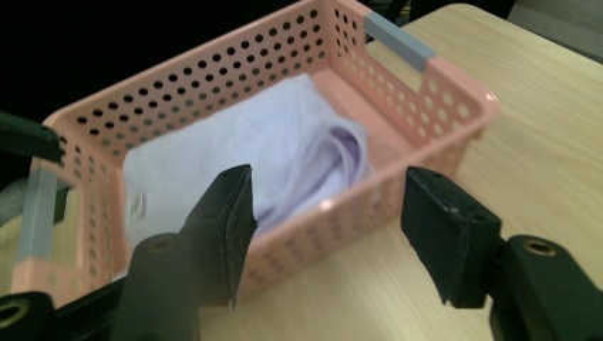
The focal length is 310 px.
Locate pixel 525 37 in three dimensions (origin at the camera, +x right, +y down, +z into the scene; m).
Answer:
(0.239, -0.141, 0.326)

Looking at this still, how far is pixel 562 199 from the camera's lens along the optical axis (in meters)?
0.221

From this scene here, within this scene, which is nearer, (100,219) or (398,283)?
(398,283)

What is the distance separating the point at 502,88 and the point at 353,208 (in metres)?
0.216

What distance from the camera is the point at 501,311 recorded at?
2.63 inches

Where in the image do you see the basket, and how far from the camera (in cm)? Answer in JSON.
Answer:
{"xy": [455, 107], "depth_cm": 20.5}

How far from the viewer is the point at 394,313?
0.201m

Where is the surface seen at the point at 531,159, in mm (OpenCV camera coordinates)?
(183, -8, 244)

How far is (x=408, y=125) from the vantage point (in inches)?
10.45

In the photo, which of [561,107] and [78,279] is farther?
[561,107]

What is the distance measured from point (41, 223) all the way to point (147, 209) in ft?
0.236

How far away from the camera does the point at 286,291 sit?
22.3cm

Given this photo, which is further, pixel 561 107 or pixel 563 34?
pixel 563 34

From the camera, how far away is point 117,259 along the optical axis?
0.256m

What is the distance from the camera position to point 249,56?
1.030ft

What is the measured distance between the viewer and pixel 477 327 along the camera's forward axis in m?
0.187

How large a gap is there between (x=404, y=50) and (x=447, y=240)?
0.638ft

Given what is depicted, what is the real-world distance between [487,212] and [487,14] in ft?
1.279
